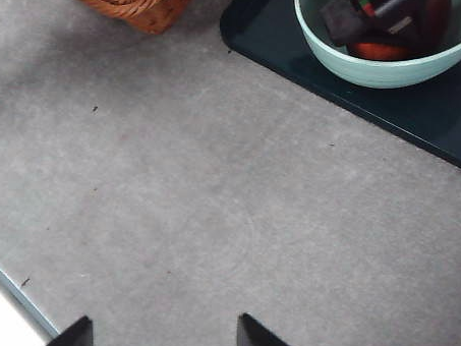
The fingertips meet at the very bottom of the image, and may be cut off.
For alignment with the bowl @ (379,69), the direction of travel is right.
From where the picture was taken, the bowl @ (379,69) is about 0.271 m away.
